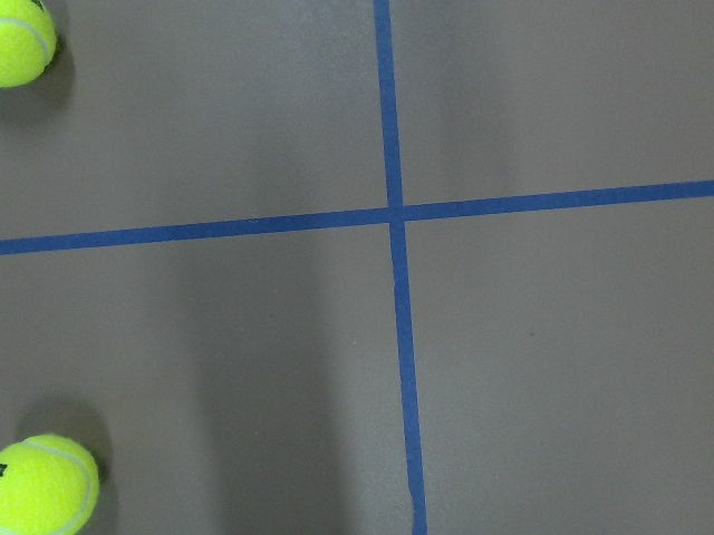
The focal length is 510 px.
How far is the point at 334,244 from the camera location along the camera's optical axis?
0.34 metres

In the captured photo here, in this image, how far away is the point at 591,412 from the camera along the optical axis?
33.6cm

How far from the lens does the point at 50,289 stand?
13.81 inches

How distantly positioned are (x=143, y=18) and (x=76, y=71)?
0.06 meters

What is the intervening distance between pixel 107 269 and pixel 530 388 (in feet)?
0.96

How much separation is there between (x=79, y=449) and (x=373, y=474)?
191 millimetres

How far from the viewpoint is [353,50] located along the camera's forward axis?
0.34 metres

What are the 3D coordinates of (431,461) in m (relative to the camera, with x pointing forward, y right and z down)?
(0.343, 0.049, 0.131)

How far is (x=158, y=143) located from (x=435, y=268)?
202mm

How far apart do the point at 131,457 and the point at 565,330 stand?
0.30 meters

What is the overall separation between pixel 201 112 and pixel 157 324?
0.15 metres

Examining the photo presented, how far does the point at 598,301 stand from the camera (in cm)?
33.4

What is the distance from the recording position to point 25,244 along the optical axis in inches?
13.80

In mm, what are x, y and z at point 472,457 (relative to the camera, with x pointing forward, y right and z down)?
(341, 76, 127)

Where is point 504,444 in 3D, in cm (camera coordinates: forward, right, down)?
(34.0, 9.7, 11.8)

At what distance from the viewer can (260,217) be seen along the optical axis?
1.123ft

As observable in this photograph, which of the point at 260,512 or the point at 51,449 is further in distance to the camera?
the point at 260,512

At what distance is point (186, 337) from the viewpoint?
34.7cm

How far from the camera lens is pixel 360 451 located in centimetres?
34.4
